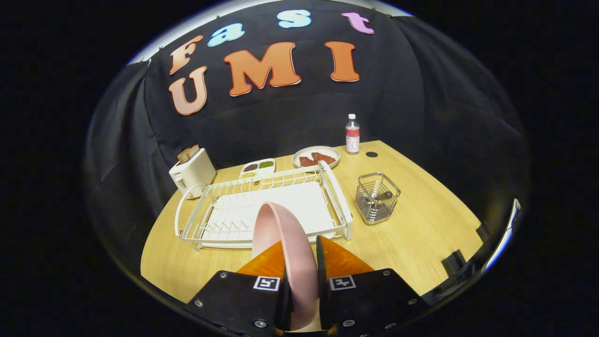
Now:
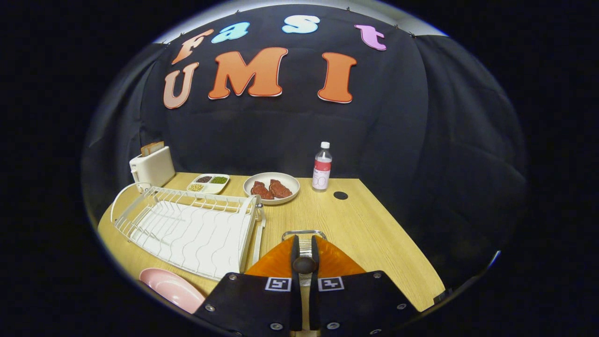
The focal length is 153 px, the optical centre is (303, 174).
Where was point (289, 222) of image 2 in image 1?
[344, 180]
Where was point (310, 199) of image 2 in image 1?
[349, 161]
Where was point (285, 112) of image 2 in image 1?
[307, 96]
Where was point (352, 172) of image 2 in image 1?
[372, 136]
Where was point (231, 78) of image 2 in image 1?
[249, 75]
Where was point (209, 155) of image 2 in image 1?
[245, 146]
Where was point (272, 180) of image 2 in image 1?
[313, 153]
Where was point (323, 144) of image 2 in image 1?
[350, 116]
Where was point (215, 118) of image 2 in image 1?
[242, 112]
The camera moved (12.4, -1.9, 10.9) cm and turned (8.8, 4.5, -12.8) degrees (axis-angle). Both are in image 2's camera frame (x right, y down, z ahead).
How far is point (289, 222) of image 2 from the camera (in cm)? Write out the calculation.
Same point in image 1: (344, 180)
Lens distortion: too large to triangulate
Depth by eye: about 38.5 cm
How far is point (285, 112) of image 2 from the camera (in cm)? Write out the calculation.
Same point in image 1: (307, 96)
Lens distortion: too large to triangulate
Depth by eye: about 57.8 cm
